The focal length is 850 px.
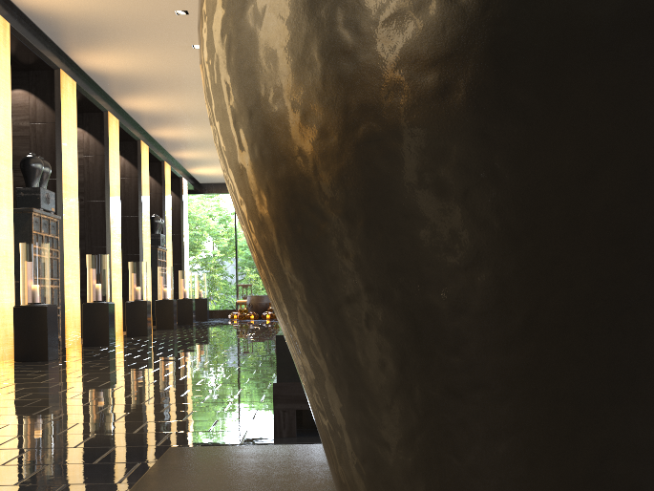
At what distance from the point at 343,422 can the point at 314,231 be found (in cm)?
7

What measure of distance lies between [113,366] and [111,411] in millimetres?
3647

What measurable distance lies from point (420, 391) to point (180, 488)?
0.69 m

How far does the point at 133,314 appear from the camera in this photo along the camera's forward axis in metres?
15.6

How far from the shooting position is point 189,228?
2974cm

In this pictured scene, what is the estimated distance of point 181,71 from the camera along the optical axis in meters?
13.9

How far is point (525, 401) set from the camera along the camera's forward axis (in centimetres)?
24

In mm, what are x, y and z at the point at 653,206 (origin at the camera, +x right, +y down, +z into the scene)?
(82, -10, 215)

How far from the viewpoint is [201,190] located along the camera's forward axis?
27.5m

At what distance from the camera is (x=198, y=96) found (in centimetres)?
1565

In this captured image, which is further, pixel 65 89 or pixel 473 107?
pixel 65 89

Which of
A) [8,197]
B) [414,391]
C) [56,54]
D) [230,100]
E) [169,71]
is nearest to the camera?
[414,391]

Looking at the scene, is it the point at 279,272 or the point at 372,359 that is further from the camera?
the point at 279,272

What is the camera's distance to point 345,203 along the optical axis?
0.83 ft

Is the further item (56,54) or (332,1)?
(56,54)

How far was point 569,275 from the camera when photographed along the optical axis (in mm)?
225

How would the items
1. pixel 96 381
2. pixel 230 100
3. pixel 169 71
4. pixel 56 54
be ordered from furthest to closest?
pixel 169 71
pixel 56 54
pixel 96 381
pixel 230 100

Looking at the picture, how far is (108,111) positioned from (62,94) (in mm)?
2873

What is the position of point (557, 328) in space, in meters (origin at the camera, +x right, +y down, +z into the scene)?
(0.06, 0.02, 0.23)

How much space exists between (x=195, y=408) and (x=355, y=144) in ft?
17.4

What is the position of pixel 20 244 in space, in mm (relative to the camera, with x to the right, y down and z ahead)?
(-3622, -16, 9930)

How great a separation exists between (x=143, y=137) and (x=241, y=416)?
14767mm

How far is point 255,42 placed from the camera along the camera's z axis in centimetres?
27
